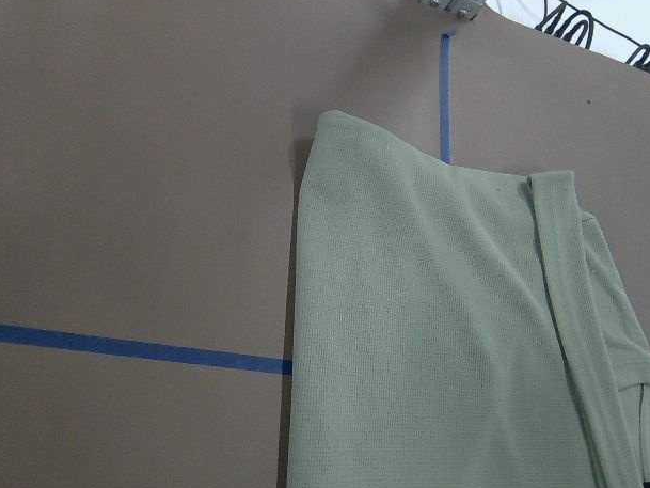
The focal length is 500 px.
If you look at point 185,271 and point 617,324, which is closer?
point 185,271

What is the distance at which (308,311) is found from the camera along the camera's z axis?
35.6 centimetres

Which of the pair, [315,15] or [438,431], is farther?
[315,15]

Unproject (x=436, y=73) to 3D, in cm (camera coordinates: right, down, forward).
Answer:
(10.7, -16.5, 48.3)

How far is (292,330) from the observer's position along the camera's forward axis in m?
0.350

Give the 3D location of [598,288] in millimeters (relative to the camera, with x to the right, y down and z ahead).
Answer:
(252, 41, 460)

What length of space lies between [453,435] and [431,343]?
2.64 inches

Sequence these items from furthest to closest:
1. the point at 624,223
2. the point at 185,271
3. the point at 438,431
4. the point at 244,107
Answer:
the point at 624,223 > the point at 244,107 > the point at 438,431 > the point at 185,271

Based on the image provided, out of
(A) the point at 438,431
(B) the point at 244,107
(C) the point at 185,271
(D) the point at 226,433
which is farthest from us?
(B) the point at 244,107

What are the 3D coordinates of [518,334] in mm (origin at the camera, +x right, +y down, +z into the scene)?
(160, 75, 413)

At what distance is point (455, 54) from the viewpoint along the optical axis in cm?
50.0

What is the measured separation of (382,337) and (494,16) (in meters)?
0.389

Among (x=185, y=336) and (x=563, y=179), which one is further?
(x=563, y=179)

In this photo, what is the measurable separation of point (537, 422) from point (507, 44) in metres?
0.384

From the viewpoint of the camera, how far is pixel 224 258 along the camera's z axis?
13.74 inches

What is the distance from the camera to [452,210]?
1.406 ft

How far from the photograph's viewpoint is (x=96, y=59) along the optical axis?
0.364 m

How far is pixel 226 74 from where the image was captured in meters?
0.399

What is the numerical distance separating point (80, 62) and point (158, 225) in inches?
5.37

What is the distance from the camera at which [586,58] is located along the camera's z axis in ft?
1.898

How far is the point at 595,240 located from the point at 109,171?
43.2 cm

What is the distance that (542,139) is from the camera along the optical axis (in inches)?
20.00

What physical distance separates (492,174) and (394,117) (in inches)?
4.17
